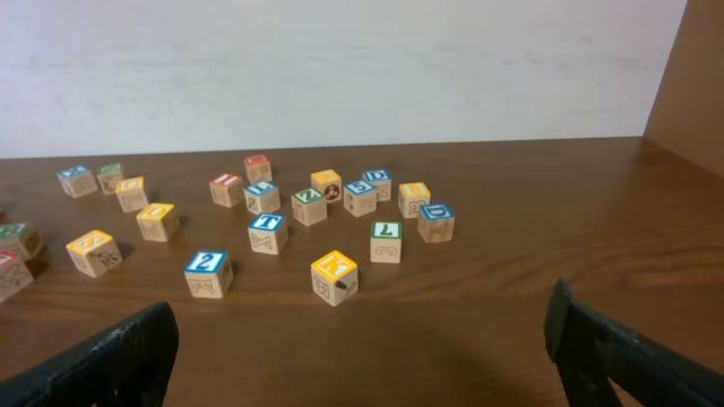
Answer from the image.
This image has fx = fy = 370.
Tell me how much farther the gripper must advance to line up with the plain yellow-faced cube located at (x=413, y=197).
a) 34.9 inches
b) 12.3 inches
c) 20.7 inches
b) 12.3 inches

In the direction the fingers point, how far is the plain-sided cube located at (x=209, y=273) ahead of the jaws?
a) 3.4 inches
b) 7.3 inches
b) 7.3 inches

How far must the arm move sideways so the gripper is aligned with the plain yellow-faced cube located at (x=413, y=197)?
a) right 2.4 inches
b) left 2.4 inches
a) right 2.4 inches

What lateral offset separates the plain-sided cube located at (x=209, y=273) from the gripper's fingertips?
a) right 5.0 inches
b) left 5.0 inches
b) left 5.0 inches

